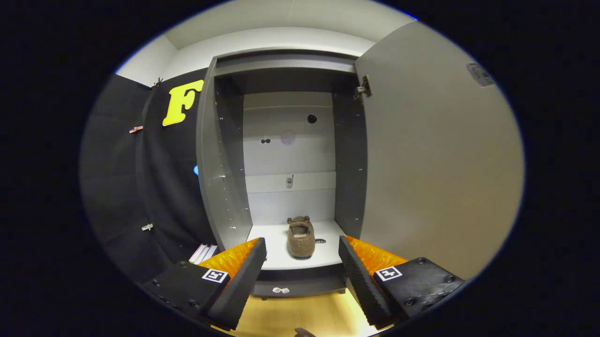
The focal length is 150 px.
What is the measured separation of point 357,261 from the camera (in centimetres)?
9.1

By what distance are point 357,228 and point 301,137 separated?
43.1 centimetres

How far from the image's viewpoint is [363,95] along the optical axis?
319 mm

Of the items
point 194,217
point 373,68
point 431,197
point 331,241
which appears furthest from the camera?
point 194,217

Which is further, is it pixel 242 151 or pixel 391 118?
pixel 242 151

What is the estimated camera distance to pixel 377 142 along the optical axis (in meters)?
0.30

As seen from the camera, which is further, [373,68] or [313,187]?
[313,187]

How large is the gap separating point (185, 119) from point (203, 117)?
2.088 ft

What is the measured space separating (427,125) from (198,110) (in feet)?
1.46

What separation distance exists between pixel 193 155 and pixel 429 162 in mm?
963

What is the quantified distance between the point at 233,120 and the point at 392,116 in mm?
467

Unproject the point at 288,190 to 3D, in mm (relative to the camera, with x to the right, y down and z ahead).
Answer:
(-64, 75, 617)

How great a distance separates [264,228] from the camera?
58.4 cm

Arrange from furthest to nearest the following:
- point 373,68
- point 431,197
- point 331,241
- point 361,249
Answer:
point 331,241, point 373,68, point 431,197, point 361,249

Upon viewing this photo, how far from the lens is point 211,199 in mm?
302

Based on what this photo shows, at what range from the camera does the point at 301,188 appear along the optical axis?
2.043ft

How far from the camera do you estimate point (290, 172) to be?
0.61 m

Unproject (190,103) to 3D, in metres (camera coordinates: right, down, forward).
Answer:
(-0.675, -0.490, 0.628)

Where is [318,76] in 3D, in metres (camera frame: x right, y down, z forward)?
(0.041, -0.326, 0.356)

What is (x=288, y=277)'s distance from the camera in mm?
397

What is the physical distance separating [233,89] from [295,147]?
35.3 cm

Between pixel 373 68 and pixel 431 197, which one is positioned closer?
pixel 431 197

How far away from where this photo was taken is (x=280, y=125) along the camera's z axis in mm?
573
